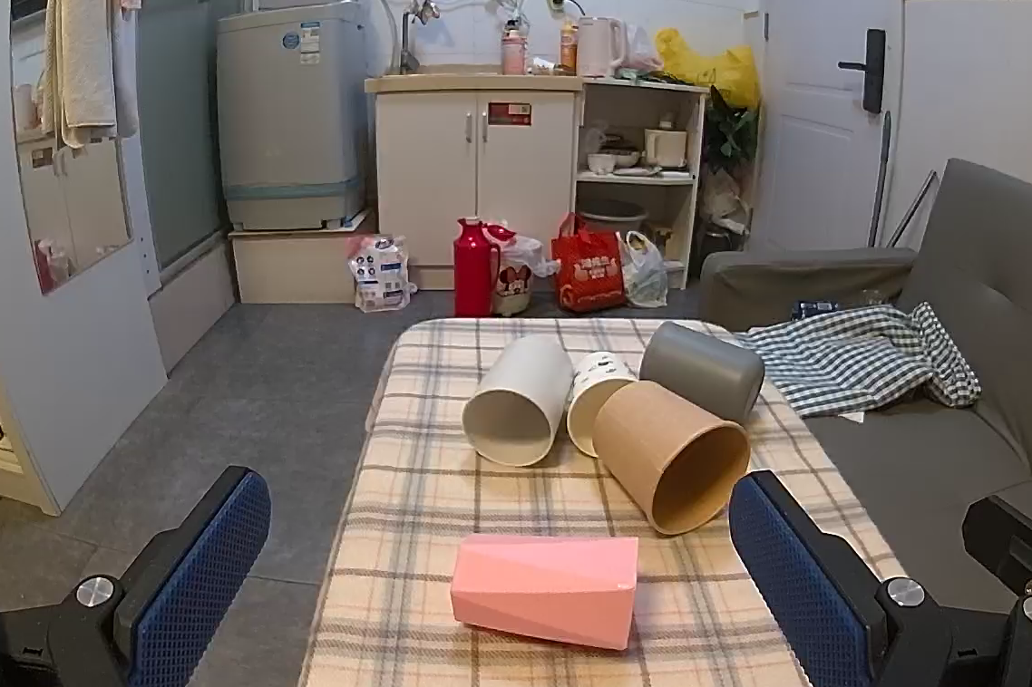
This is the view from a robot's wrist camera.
real length of the white cup @ (516, 411)? No need to be exact.
Answer: 11 centimetres
From this photo, how wide is the white cup @ (516, 411)? No need to be exact.
Answer: 7 centimetres
Can you estimate how far the white cup @ (516, 411) is from the brown cup @ (647, 456)? No need to be exact.
Answer: 12 centimetres
